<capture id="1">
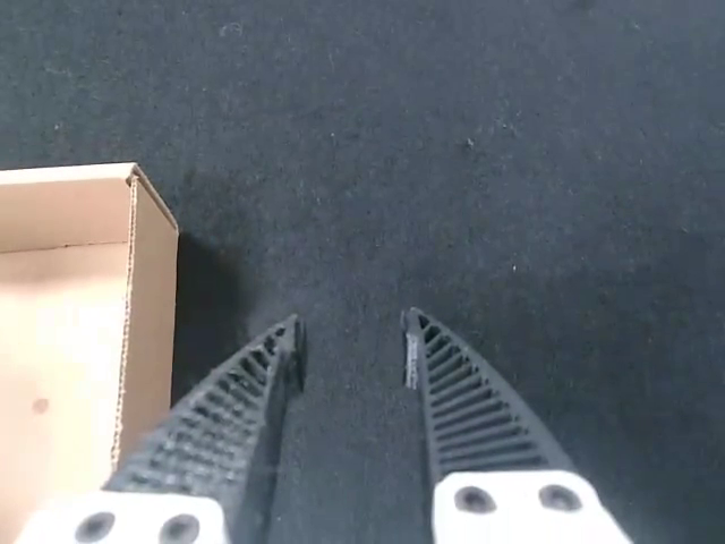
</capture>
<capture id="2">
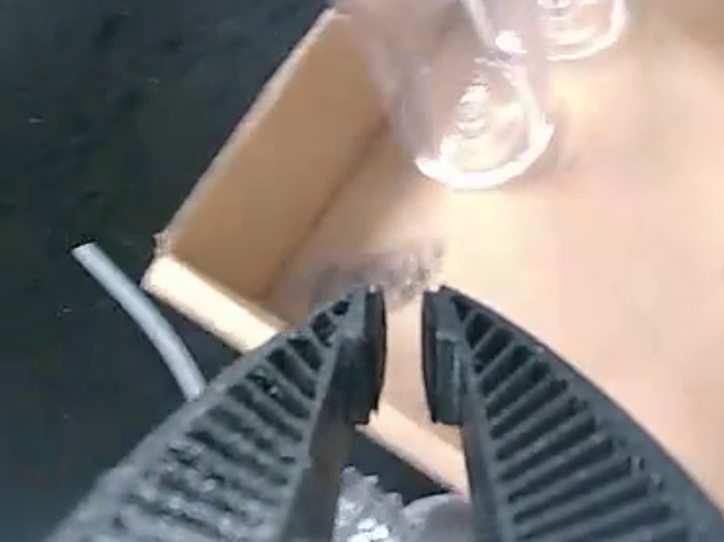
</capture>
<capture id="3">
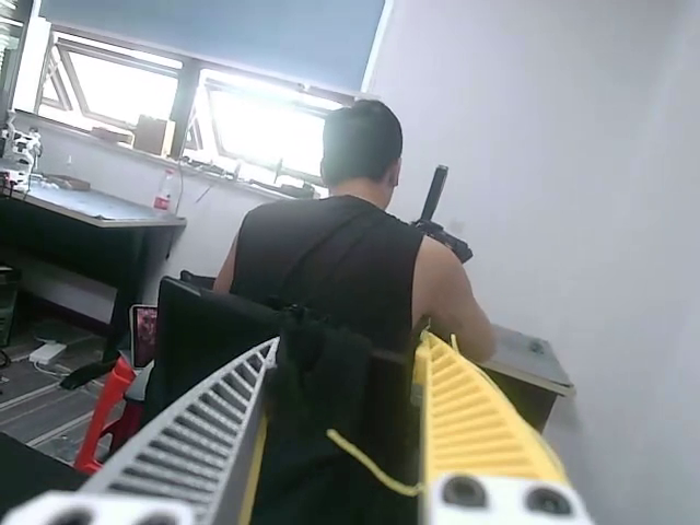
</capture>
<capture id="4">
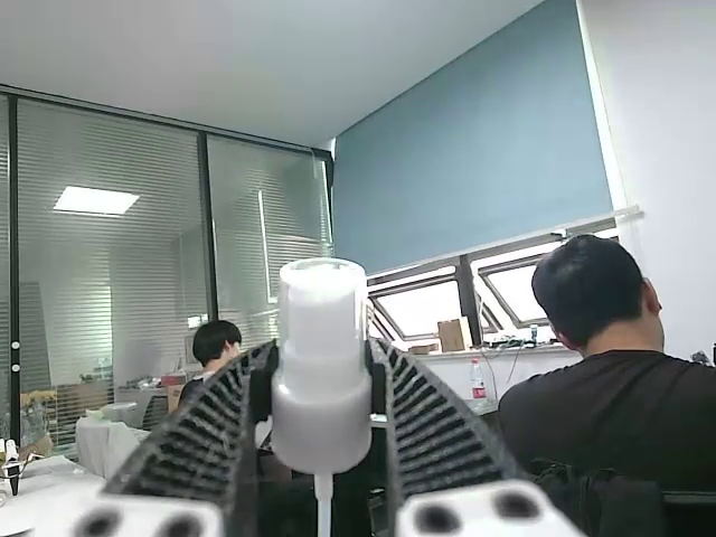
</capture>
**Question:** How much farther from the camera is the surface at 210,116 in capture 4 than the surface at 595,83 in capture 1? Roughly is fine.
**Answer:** 2779 mm

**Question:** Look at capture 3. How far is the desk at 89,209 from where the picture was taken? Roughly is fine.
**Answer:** 2221 mm

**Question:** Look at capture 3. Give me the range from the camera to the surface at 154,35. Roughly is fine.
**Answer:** 2725 mm

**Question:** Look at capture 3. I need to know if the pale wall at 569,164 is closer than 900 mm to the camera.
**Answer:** no

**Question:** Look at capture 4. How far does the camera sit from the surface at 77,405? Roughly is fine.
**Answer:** 2409 mm

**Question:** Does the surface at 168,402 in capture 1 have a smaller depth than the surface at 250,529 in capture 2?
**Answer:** no

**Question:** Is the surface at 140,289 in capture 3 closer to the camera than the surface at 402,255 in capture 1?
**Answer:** no

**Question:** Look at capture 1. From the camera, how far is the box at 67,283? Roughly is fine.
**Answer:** 221 mm

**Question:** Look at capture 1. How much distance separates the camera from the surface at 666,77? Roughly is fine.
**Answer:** 253 mm

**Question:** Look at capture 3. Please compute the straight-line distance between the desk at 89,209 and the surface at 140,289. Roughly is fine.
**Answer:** 765 mm

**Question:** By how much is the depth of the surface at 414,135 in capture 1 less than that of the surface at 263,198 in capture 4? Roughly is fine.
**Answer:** 3022 mm

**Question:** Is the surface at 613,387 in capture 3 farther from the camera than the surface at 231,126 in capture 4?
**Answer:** no

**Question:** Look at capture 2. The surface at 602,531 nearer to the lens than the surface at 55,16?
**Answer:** yes

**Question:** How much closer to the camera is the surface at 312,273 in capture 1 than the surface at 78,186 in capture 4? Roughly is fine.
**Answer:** 2433 mm

